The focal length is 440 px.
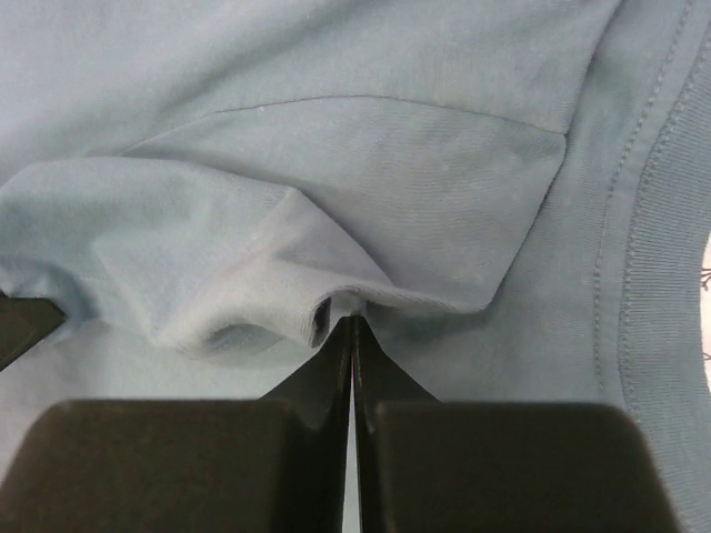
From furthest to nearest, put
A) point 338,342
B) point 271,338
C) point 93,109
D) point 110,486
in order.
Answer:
point 93,109
point 271,338
point 338,342
point 110,486

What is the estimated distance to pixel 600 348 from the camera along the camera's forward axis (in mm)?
131

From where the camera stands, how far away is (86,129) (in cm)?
20.1

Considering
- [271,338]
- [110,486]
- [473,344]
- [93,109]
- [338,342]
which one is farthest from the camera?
[93,109]

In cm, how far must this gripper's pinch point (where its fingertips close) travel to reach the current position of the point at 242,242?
5.1

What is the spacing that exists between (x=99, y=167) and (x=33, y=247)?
0.050 meters

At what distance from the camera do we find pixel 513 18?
0.424 feet

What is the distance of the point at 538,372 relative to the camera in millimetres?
138

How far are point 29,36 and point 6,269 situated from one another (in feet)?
0.381

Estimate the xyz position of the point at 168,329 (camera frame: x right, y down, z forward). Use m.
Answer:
(-0.073, 0.022, 0.169)

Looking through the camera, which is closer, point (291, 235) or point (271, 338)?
point (291, 235)

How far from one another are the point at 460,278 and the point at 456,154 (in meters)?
0.039

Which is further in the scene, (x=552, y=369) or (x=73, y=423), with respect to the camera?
(x=552, y=369)

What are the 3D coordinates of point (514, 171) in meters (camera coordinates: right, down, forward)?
(0.048, -0.030, 0.132)

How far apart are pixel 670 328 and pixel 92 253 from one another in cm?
21.5

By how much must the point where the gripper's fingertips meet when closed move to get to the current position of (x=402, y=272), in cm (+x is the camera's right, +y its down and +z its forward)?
(1.7, -1.9, 0.1)

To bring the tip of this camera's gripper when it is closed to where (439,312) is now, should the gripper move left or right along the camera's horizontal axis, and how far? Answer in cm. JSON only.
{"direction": "right", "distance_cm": 2.9}

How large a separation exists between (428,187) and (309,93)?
5.5 centimetres

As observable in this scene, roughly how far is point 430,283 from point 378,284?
2.8 centimetres

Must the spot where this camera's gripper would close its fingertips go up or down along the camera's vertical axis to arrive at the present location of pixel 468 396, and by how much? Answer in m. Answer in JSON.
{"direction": "down", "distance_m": 0.023}

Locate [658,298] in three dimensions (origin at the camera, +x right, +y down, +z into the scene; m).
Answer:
(0.086, 0.008, 0.122)

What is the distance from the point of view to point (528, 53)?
0.126 metres

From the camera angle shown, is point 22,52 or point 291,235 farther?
point 22,52

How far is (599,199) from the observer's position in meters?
0.125

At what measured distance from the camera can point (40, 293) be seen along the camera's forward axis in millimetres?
191

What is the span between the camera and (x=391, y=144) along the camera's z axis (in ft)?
0.477

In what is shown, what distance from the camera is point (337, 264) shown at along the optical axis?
0.139m
